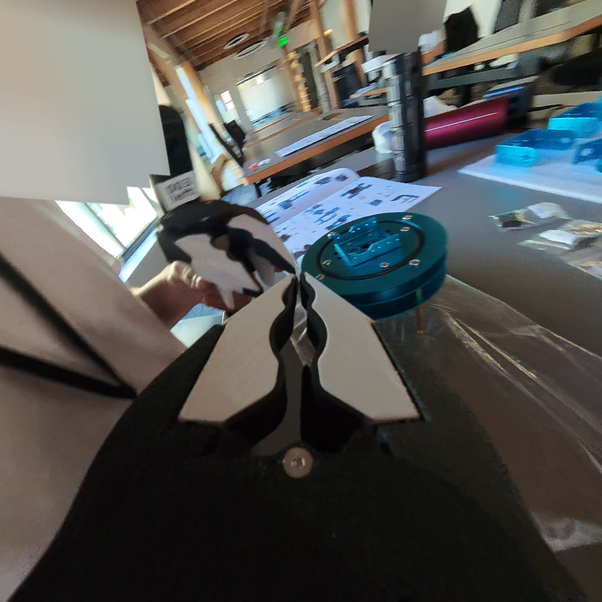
the black cylinder at pixel [407, 120] / point [402, 125] distance	0.4 in.
the printed manual at pixel [342, 198] / point [235, 192] distance	181.2 in.
point [542, 139] / point [84, 228] distance	119.9 in.
point [133, 282] / point [475, 426] distance	99.9 in.
closer to camera (point [475, 426] vs the black cylinder at pixel [407, 120])	Point [475, 426].
which nearer the printed manual at pixel [342, 198] or point [133, 282]	The printed manual at pixel [342, 198].
distance from camera to point [542, 139]	14.5 in.
depth to point [235, 192]	180.0 in.
